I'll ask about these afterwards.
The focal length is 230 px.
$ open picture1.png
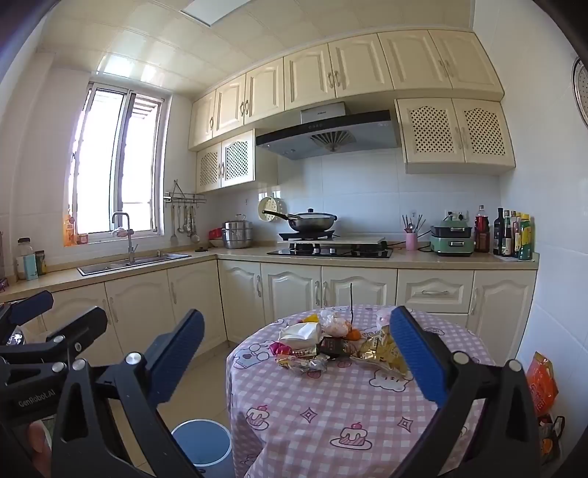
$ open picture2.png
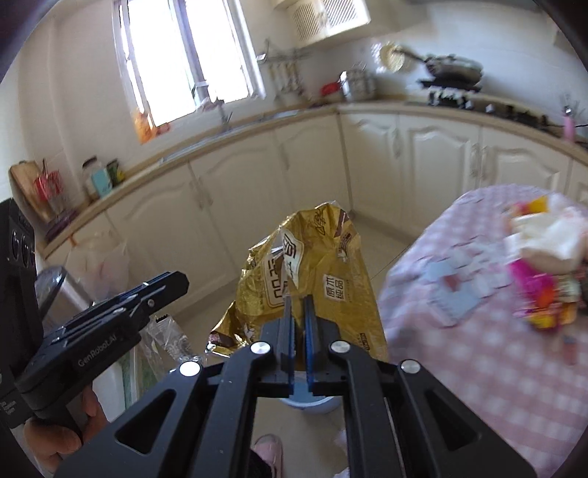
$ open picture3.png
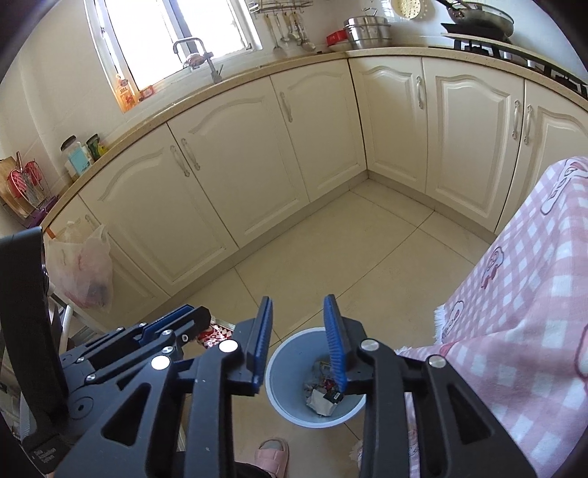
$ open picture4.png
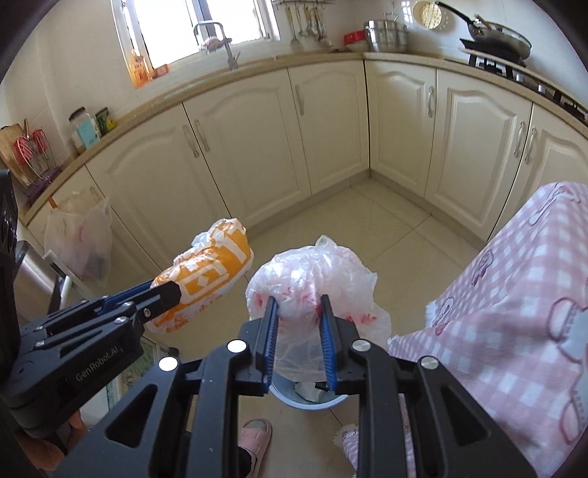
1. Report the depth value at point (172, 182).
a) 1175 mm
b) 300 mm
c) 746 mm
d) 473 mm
c
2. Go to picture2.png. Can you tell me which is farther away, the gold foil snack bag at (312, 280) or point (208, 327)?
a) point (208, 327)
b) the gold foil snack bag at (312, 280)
a
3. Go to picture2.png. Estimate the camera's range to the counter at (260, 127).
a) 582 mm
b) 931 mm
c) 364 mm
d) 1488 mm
b
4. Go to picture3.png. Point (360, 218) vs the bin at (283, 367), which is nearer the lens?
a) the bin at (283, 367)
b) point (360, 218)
a
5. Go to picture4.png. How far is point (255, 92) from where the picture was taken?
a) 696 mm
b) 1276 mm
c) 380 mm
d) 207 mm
a
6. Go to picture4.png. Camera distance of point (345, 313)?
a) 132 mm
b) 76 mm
a
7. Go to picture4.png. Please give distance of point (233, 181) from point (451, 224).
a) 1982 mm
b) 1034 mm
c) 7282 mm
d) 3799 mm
b
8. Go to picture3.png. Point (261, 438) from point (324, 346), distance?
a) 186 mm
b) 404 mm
b
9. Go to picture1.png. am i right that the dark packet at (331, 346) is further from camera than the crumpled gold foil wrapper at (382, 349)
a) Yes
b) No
a
